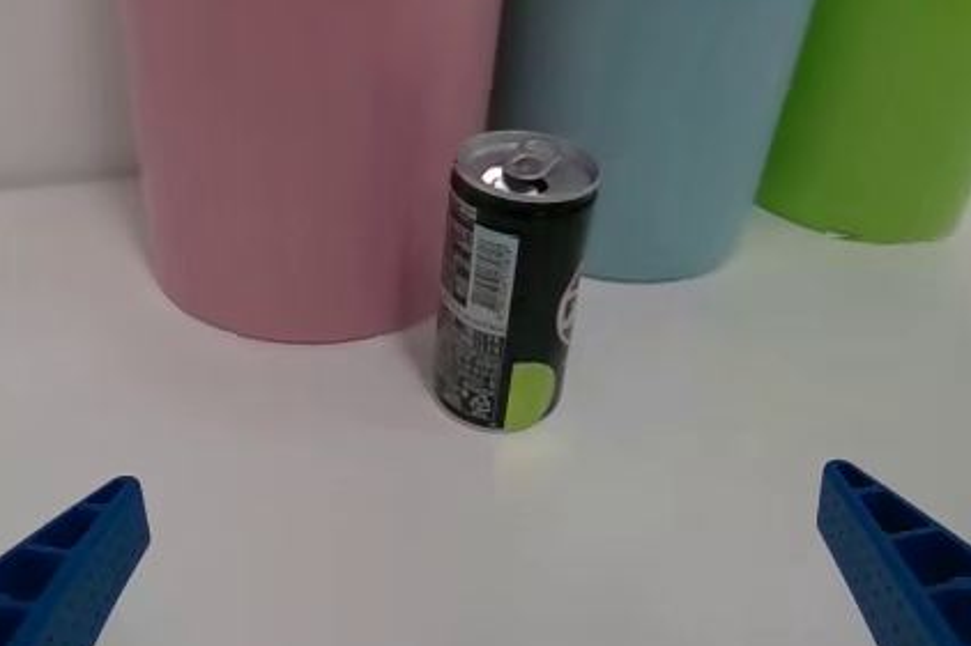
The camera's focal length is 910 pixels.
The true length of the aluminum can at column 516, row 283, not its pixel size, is 4.5 in.
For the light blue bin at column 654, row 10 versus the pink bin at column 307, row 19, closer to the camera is the pink bin.
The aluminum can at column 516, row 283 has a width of 1.9 in.
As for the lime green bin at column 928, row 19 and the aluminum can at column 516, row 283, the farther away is the lime green bin.
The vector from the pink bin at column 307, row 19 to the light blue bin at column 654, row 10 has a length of 5.9 in.
